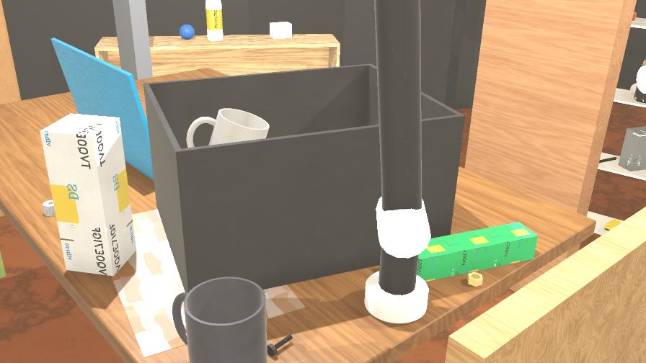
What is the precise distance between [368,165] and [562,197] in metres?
1.275

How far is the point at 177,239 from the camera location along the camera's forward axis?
83.1 cm

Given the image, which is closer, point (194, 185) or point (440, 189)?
point (194, 185)

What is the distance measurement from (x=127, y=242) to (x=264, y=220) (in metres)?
0.236

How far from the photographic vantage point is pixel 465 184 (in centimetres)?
116.9

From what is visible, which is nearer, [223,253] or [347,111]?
[223,253]

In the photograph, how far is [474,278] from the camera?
34.62 inches

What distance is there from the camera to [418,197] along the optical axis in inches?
28.91

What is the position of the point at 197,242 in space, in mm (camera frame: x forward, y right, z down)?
(779, -159, 77)

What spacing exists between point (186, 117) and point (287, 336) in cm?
43.6

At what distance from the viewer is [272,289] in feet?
2.780

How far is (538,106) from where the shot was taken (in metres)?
1.883

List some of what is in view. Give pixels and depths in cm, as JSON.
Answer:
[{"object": "box", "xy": [476, 251], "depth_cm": 88.2}, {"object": "bolt", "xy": [275, 347], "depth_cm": 72.3}, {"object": "nut", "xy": [474, 279], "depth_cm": 86.4}]

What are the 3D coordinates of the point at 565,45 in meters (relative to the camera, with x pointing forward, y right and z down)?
(1.764, 0.698, -0.391)

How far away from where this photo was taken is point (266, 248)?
82.2cm

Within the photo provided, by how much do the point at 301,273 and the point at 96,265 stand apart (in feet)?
0.950

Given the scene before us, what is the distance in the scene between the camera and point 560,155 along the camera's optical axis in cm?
187.0

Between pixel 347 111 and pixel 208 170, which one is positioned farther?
pixel 347 111
